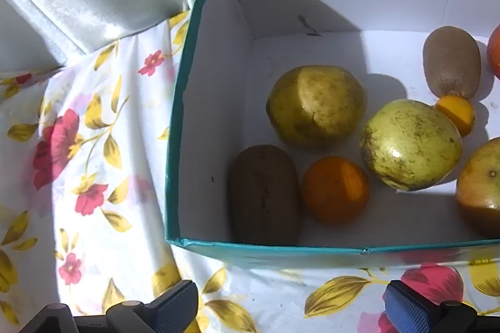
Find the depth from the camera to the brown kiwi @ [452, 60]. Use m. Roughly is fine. 0.21 metres
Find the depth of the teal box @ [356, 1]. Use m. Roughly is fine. 0.23 metres
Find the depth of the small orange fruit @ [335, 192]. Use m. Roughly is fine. 0.20 metres
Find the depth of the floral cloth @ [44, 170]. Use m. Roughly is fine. 0.28 metres
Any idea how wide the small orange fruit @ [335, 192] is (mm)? 41 millimetres
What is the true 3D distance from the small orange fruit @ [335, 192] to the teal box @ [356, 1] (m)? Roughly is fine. 0.16 metres
